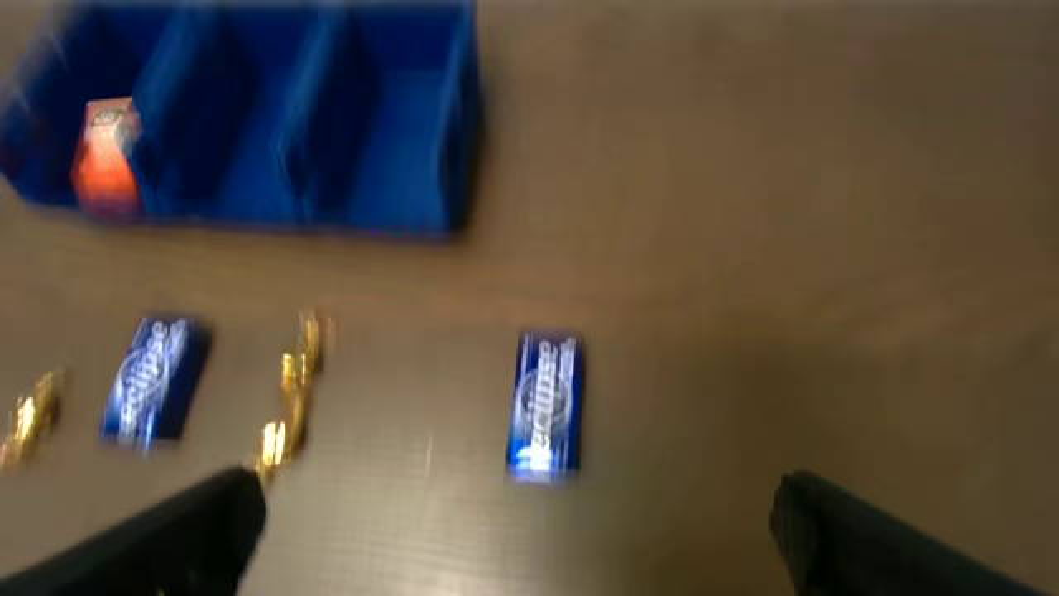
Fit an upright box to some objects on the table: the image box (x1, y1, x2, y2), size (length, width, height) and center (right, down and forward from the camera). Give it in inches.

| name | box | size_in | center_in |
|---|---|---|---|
| blue candy packet | [101, 316, 210, 447] | [3.1, 1.6, 1.0] | [-8.9, 2.1, 13.1] |

